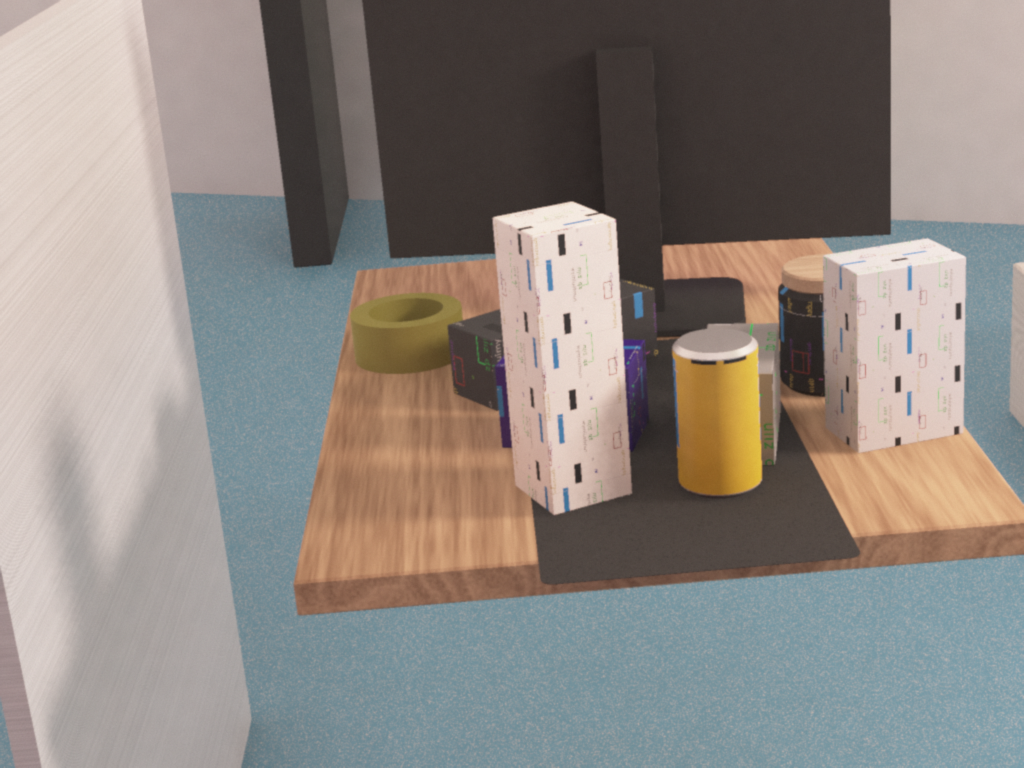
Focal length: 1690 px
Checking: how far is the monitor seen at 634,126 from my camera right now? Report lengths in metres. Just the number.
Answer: 1.68
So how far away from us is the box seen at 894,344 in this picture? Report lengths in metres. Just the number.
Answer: 1.37
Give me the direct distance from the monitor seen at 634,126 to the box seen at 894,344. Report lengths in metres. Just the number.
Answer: 0.43
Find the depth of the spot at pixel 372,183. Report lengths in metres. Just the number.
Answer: 4.87
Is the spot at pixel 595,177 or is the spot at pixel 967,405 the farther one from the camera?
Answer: spot at pixel 967,405
